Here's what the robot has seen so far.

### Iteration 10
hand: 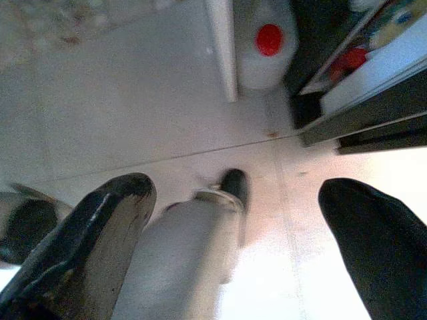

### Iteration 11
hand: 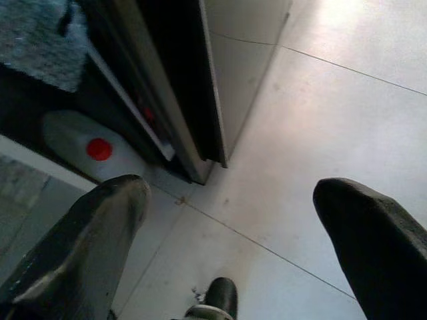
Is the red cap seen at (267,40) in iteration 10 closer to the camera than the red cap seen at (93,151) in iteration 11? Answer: yes
